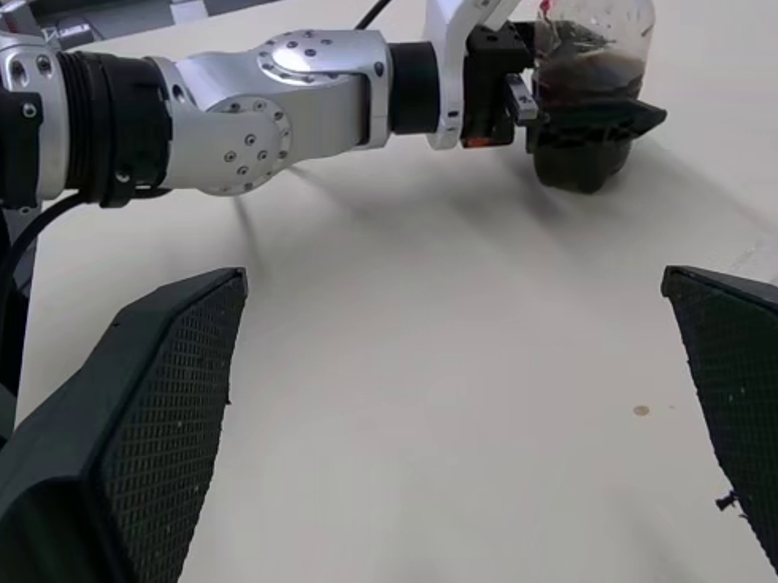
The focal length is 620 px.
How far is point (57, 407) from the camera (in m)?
0.06
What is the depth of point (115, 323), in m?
0.08
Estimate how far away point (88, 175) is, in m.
0.27
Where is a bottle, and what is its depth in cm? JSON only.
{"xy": [596, 19], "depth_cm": 32.1}
